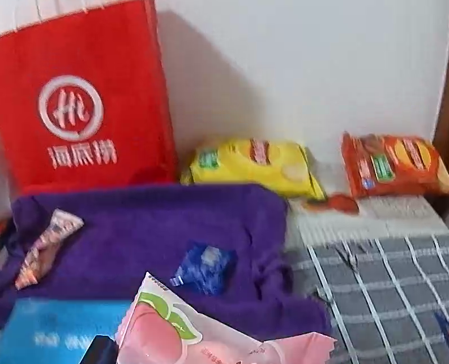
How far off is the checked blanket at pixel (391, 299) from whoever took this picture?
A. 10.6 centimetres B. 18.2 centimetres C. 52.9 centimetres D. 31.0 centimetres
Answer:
D
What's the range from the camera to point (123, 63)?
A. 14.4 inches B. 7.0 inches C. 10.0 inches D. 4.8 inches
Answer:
A
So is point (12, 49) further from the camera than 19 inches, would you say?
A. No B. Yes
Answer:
A
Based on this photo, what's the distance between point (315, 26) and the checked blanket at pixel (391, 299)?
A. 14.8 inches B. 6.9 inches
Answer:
A
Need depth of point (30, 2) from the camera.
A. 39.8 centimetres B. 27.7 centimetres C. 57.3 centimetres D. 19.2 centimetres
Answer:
A
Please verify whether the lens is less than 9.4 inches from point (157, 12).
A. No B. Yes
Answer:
A
